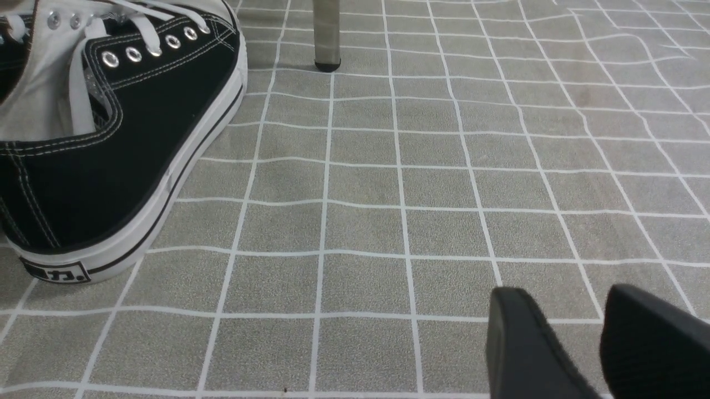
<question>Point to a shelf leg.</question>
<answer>[326, 33]</answer>
